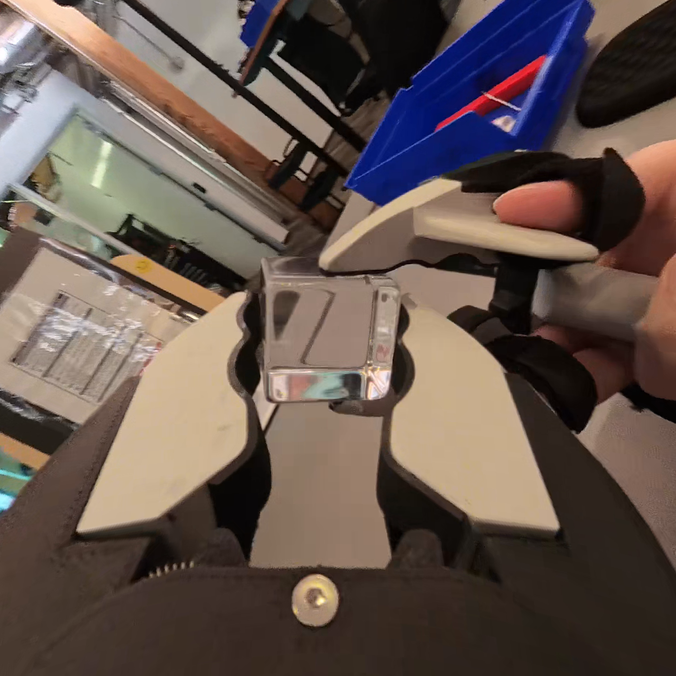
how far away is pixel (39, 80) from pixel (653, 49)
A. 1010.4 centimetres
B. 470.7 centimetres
B.
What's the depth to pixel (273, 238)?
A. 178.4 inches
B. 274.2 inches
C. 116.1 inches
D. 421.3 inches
A.
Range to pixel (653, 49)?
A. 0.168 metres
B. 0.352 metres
B.
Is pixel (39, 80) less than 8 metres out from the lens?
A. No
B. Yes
B.
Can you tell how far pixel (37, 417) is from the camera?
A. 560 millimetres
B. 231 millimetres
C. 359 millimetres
A.
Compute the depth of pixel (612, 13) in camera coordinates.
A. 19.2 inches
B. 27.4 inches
A.
